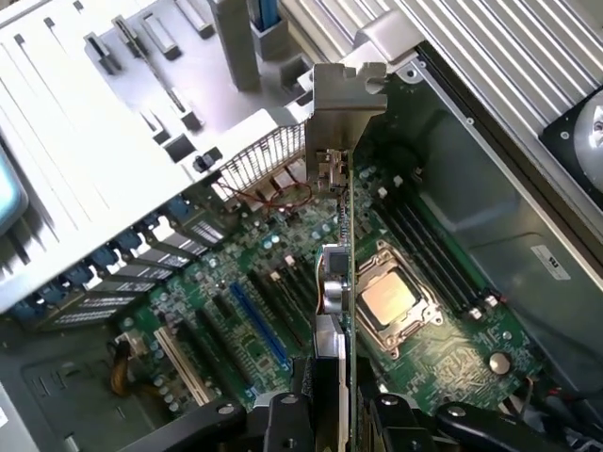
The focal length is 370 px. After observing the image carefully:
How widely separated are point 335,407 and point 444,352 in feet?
0.90

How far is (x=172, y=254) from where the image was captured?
12.48 inches

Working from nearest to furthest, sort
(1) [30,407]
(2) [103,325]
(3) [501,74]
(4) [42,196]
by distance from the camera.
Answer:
(1) [30,407]
(2) [103,325]
(4) [42,196]
(3) [501,74]

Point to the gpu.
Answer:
(335, 272)

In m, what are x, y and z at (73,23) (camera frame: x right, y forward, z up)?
(-0.274, 0.443, 0.251)

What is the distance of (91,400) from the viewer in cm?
27.4

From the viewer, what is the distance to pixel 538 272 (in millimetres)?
286

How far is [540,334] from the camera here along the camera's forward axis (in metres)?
0.34

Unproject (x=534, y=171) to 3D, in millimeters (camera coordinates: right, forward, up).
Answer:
(149, 234, 37)

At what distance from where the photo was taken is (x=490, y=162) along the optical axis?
9.51 inches

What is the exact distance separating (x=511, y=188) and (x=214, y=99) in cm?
32.0

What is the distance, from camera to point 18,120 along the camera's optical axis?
423 millimetres

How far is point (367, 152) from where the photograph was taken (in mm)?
395

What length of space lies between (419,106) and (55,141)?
0.40 m

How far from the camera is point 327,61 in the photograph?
1.430 feet

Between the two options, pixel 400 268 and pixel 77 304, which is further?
pixel 400 268

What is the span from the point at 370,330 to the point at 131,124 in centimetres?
34.4

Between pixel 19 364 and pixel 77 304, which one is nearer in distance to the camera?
pixel 19 364
